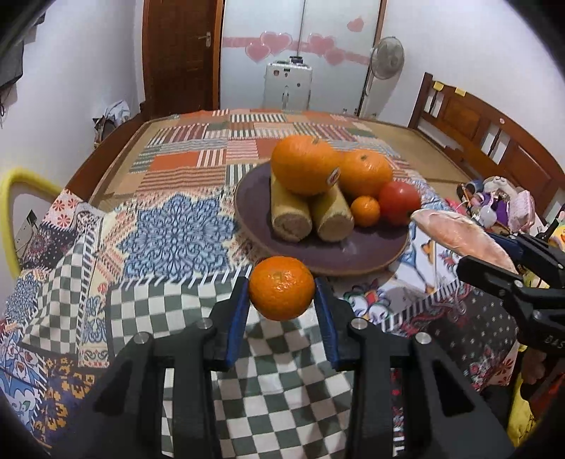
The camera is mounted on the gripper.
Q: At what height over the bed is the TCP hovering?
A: The drop is 0.043 m.
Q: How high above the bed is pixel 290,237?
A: Its height is 0.017 m.
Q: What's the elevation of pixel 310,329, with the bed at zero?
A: Its height is 0.000 m.
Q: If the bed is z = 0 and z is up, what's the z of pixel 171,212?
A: It's 0.000 m up.
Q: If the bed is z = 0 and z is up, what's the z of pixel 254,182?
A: It's 0.025 m up.
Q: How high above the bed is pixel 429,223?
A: It's 0.081 m up.
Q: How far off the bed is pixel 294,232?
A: It's 0.022 m up.
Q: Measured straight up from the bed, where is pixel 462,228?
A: It's 0.088 m up.
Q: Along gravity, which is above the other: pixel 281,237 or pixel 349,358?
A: It's pixel 349,358.
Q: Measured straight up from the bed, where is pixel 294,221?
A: Its height is 0.035 m.
